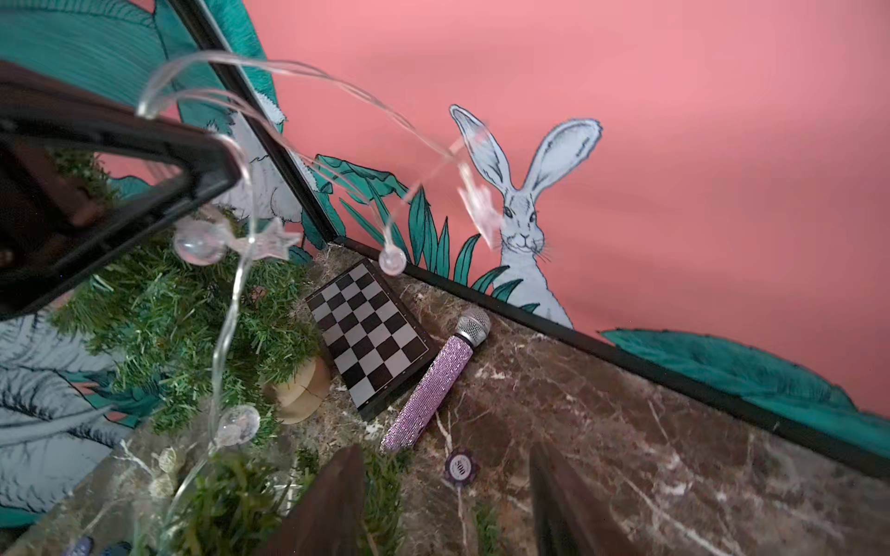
If you read the image row by row starting at the top edge, which of the poker chip at (461, 468) or the glittery purple microphone comes up first?
the glittery purple microphone
With image rows numbered from the top starting at zero, is the row number of the glittery purple microphone larger than that of the poker chip at (461, 468)?
no
